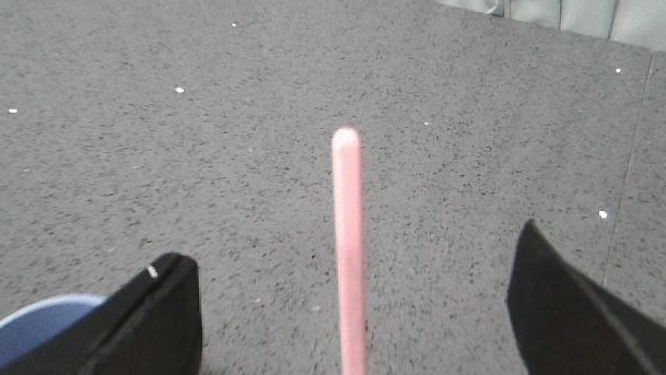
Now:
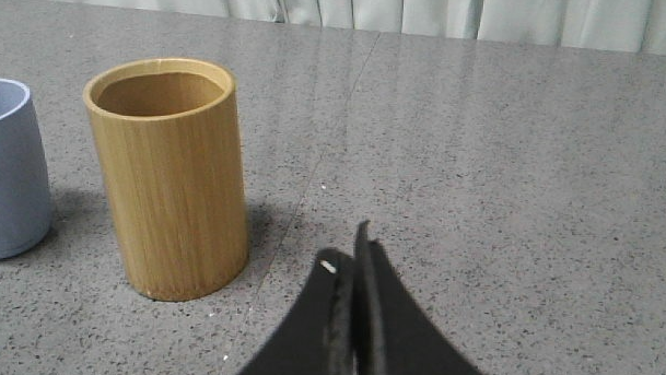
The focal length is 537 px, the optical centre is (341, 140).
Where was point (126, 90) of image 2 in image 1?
out of view
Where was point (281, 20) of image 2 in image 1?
[500, 13]
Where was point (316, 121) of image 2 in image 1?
hidden
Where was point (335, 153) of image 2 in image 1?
hidden
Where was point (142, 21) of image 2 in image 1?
[318, 1]
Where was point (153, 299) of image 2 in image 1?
out of view
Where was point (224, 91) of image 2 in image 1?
out of view
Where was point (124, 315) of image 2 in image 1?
out of view
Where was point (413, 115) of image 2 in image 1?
out of view
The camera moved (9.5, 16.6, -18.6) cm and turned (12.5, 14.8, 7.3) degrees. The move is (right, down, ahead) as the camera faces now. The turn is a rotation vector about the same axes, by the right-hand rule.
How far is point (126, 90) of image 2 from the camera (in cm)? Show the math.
Same point in image 1: out of view, so can't triangulate
Depth by eye ≈ 33.2 cm
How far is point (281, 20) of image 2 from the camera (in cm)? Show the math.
Same point in image 1: (500, 13)
Lens distortion: small
With the camera's turn undone = (500, 13) rotated by (-12.5, -14.8, -7.3) degrees = (345, 126)
Shift in y = 126 - 20 = 106 px
Pixels from centre = 126 - 140 = -14 px
Depth = (focal length × move down - pixels from centre × move ahead) / shift = (537 × 16.6 - (-14) × (-18.6)) / 106 = (8914.2 - 260.4) / 106 = 8653.8 / 106 = 81.6 cm
